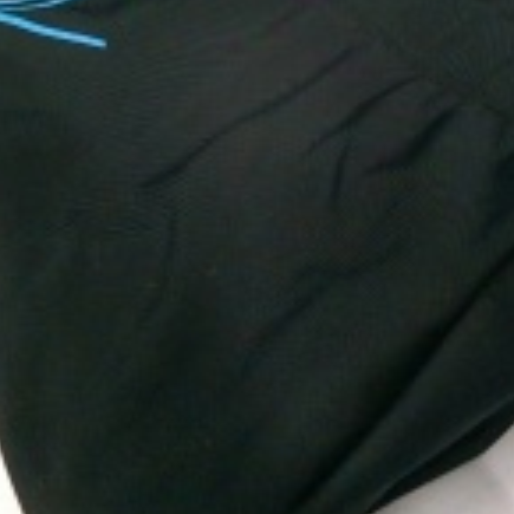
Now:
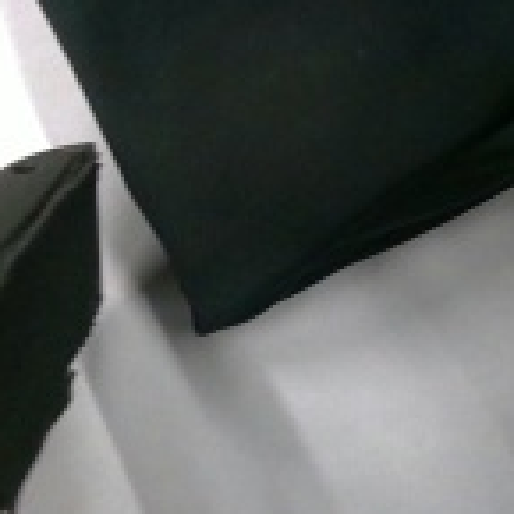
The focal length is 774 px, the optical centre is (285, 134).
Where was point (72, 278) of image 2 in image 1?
on the gripper
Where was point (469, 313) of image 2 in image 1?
out of view
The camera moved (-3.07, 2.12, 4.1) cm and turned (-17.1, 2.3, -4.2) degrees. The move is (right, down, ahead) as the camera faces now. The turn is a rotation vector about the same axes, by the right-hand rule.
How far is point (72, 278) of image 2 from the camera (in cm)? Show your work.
In image 1: it moves with the camera, so can't triangulate
Depth ~ 8.0 cm
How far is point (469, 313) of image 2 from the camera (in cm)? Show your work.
In image 1: out of view, so can't triangulate
Depth ~ 10.2 cm
